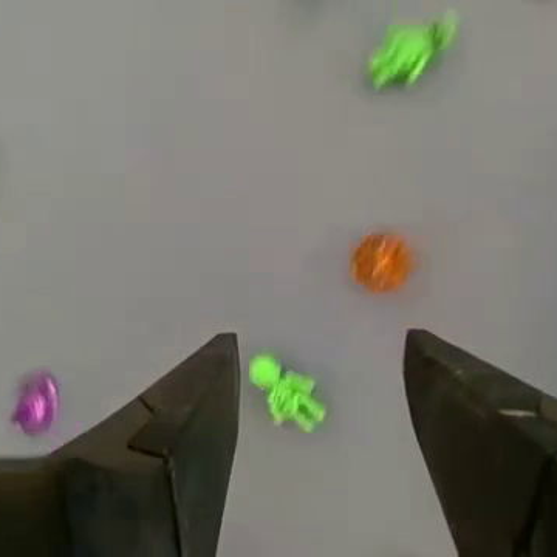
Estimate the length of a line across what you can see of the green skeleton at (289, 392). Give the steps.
Real size ≈ 3.7 cm
Edges: (267, 354), (311, 431)
Apparent size = √((311 − 267)² + (431 − 354)²) = 89 px
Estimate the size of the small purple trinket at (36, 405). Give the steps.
Real size ≈ 2.7 cm
Edges: (28, 433), (46, 371)
Apparent size = √((46 − 28)² + (433 − 371)²) = 65 px
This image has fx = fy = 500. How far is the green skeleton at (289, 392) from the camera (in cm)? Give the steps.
Depth = focal length × real size ÷ apparent size = 500 × 3.7 ÷ 89 = 20.8 cm
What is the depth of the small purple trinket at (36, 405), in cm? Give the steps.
Depth = focal length × real size ÷ apparent size = 500 × 2.7 ÷ 65 = 20.8 cm
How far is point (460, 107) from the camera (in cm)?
20.7
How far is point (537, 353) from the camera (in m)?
0.212
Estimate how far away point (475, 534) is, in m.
0.078
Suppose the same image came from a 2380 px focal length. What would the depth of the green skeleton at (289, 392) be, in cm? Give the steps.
Depth = focal length × real size ÷ apparent size = 2380 × 3.7 ÷ 89 = 98.9 cm
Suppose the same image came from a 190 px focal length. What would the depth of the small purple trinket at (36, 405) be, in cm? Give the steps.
Depth = focal length × real size ÷ apparent size = 190 × 2.7 ÷ 65 = 7.9 cm
